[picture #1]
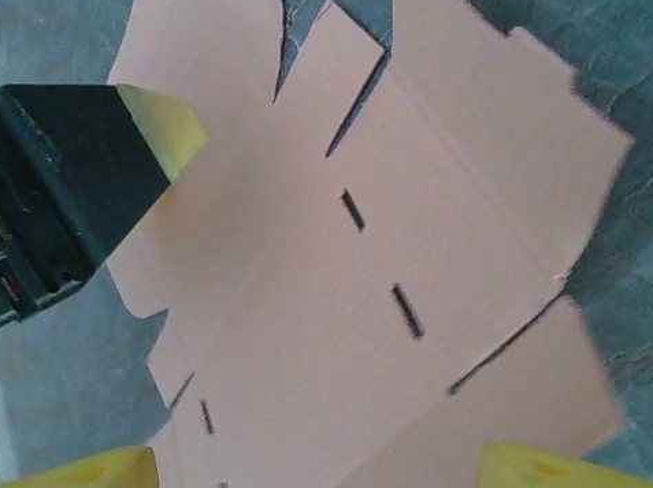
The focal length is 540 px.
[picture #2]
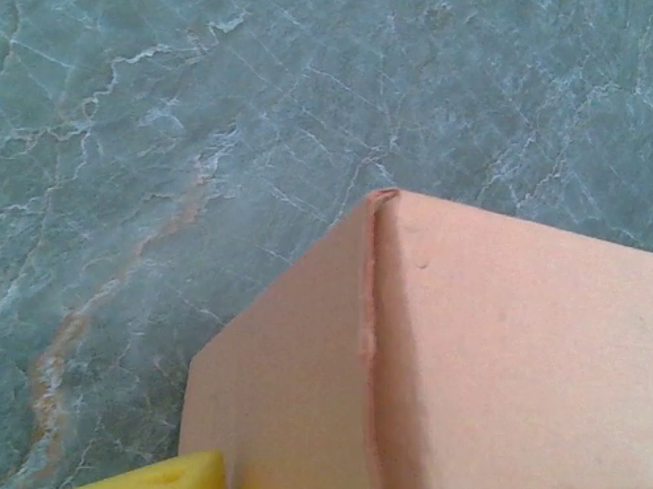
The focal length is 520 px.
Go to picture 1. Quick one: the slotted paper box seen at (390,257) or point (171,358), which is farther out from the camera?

point (171,358)

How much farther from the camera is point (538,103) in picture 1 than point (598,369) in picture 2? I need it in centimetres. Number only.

8.8

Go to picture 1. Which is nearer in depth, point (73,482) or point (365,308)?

point (73,482)

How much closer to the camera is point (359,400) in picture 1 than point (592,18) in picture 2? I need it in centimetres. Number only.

6.0

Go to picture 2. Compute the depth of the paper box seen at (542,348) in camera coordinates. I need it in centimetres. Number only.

6.0

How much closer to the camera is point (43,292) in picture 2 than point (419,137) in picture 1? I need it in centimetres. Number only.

4.3

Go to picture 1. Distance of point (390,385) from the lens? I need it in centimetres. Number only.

19.1

